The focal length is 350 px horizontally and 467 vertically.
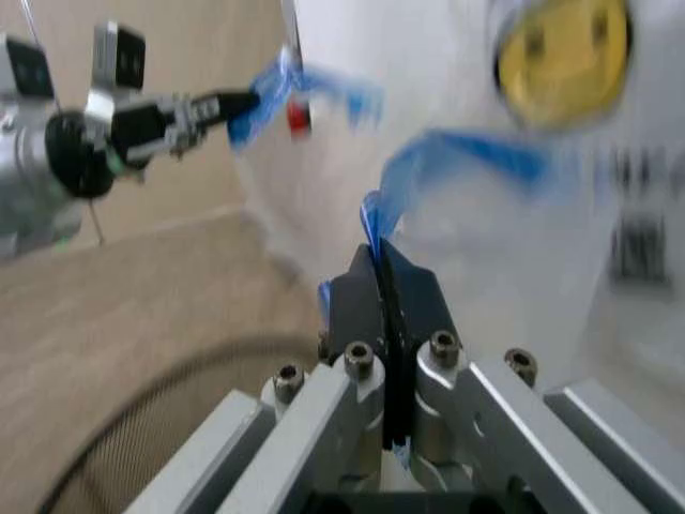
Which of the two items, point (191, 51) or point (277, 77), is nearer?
point (277, 77)

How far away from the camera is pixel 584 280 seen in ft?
1.08

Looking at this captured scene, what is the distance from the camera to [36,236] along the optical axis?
0.36 m

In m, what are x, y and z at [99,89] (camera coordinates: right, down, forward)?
(-0.220, -0.116, 0.315)

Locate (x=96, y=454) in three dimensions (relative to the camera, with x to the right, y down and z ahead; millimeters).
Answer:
(-490, 297, 693)

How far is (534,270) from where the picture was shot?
383 mm

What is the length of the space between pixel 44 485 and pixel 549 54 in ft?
3.12

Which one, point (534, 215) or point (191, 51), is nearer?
point (534, 215)

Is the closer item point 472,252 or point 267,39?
point 472,252

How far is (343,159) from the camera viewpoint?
2.804 ft

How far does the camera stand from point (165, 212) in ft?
7.17

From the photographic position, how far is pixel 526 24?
320 millimetres

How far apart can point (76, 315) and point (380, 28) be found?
134.3 cm

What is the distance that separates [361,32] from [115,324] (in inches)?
41.52

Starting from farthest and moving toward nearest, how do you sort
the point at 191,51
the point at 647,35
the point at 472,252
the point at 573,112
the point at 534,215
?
the point at 191,51
the point at 472,252
the point at 534,215
the point at 573,112
the point at 647,35

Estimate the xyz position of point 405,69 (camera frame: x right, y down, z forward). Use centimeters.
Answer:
(10.3, -22.1, 54.0)

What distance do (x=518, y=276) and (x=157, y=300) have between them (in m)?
1.20

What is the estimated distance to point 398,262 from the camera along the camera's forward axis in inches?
4.87

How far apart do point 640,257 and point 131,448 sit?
828 millimetres

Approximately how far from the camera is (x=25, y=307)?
1451mm

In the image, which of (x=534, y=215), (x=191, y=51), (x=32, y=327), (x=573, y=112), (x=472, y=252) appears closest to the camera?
(x=573, y=112)

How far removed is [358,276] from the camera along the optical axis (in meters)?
0.12

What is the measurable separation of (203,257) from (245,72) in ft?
3.17
